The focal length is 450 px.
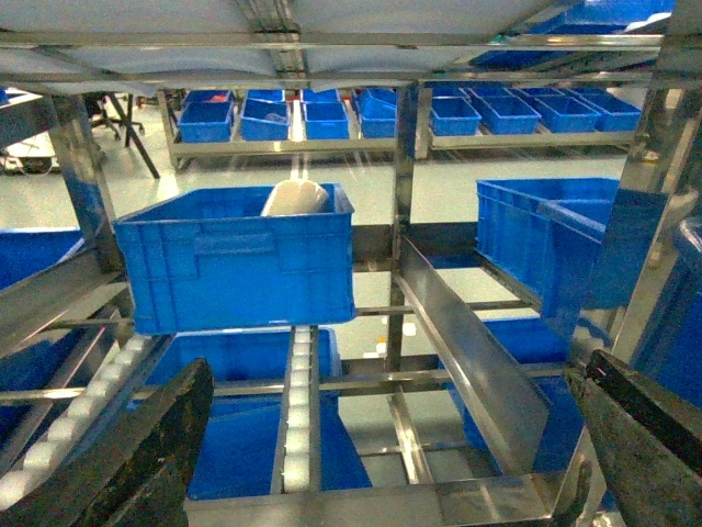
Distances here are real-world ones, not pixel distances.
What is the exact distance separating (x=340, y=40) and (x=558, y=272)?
0.411 m

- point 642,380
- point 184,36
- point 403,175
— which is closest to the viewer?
point 642,380

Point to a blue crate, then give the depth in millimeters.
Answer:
[236,258], 592 millimeters

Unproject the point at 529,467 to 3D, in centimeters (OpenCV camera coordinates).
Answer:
(15.4, 17.7, 40.5)

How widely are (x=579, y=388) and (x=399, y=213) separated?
91.4cm

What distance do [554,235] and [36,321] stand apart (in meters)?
0.812

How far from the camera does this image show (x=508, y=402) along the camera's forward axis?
0.448 meters

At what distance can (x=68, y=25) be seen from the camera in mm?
346

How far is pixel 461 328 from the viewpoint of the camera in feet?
1.926

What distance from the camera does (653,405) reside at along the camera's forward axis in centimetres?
7.9

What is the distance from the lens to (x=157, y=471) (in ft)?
0.251

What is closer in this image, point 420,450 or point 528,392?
point 528,392

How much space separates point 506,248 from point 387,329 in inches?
17.36

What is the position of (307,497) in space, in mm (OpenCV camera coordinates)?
(-43, 182, 360)

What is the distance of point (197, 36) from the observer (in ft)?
1.248

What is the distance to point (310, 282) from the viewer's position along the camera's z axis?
0.616 meters

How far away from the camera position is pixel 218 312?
2.030 feet

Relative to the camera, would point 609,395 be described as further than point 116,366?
No
